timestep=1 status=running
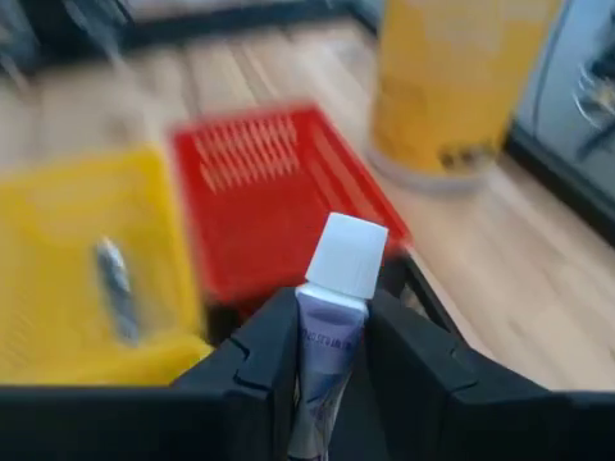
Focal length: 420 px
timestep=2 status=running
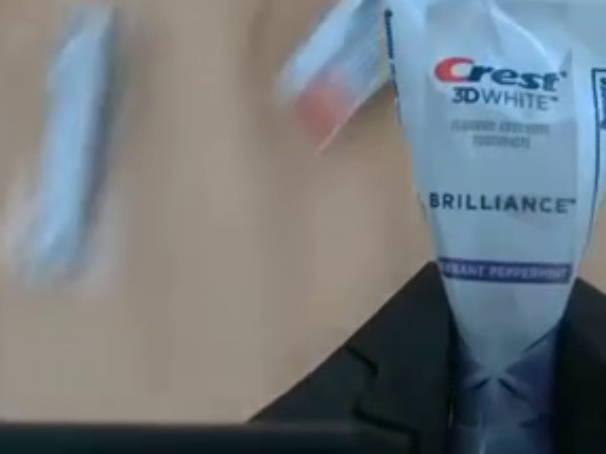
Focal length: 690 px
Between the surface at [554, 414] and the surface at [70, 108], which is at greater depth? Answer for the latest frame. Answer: The surface at [70, 108].
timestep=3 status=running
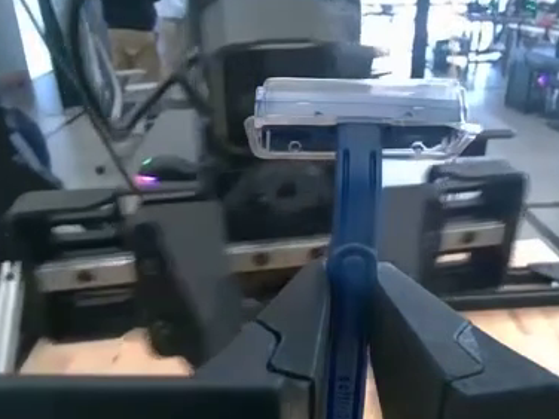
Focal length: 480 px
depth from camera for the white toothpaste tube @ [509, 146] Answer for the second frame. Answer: 7.5 cm.
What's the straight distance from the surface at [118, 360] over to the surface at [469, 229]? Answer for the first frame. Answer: 24.7 cm.
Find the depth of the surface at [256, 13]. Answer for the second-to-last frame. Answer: 22.2 cm.
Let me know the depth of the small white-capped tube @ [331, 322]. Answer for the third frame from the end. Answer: 9.1 cm.
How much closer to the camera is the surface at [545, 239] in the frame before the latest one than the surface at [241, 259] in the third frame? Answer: 10.1 cm.
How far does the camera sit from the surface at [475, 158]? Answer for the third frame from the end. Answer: 31.2 cm.
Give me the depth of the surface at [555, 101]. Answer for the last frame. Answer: 423.0 cm.
